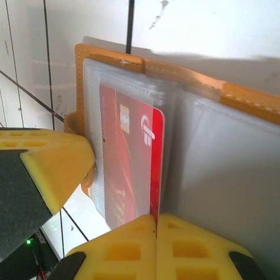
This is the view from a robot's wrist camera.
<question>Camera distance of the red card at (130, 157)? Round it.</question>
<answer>I'd estimate 10 centimeters.</answer>
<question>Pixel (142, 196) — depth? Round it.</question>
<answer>Maybe 10 centimeters.</answer>
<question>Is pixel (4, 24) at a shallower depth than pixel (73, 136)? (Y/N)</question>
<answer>N</answer>
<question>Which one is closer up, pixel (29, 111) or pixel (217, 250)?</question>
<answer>That would be pixel (217, 250).</answer>
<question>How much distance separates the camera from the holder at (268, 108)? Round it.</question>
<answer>Somewhere near 6 centimeters.</answer>
